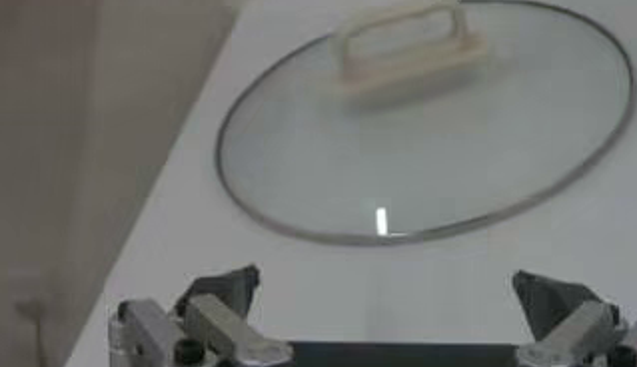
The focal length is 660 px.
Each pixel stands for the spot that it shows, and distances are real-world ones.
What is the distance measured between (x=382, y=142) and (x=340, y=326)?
0.139 meters

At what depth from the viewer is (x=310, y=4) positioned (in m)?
0.632

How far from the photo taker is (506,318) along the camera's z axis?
28.9cm

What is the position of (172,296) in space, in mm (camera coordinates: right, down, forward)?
(-75, 58, 355)

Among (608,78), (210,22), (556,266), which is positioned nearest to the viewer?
(556,266)

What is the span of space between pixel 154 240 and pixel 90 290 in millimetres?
710

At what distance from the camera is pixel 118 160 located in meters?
0.889

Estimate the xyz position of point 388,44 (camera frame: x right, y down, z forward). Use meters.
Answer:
(0.048, -0.095, 0.442)

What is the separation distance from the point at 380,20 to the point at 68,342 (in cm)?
93.0

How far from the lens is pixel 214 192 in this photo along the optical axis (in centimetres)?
42.4

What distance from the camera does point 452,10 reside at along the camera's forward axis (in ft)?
1.343

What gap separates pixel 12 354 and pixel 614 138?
3.642 feet

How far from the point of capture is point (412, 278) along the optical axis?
320mm

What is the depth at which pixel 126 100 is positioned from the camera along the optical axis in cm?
82.8

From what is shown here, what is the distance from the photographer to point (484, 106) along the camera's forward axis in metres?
0.414

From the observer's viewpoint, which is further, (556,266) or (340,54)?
(340,54)

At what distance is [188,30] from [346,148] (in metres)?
0.411

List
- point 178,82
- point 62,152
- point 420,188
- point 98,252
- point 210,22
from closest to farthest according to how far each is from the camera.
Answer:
point 420,188
point 210,22
point 178,82
point 62,152
point 98,252

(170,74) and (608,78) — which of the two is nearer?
(608,78)

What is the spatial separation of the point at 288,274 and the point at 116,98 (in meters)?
0.558

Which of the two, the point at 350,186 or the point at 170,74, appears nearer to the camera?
the point at 350,186

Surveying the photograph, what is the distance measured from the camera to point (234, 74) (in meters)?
0.554

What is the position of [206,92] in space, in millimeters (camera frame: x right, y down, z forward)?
(-91, -75, 543)
